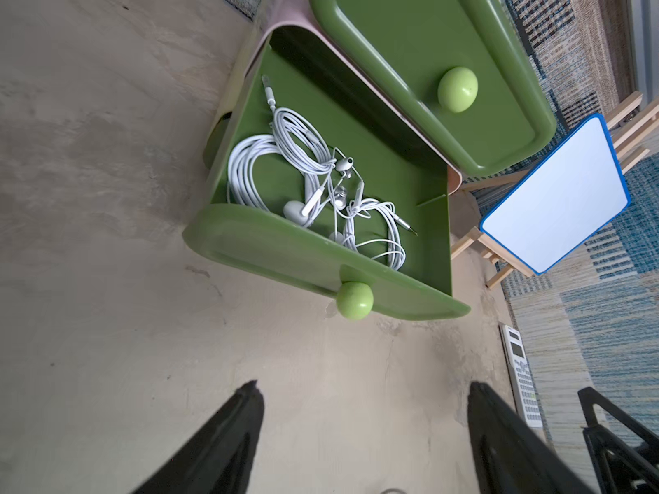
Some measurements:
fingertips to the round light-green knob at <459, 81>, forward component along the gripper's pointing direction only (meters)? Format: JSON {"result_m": 0.12}
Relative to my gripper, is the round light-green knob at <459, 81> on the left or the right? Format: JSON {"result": "right"}
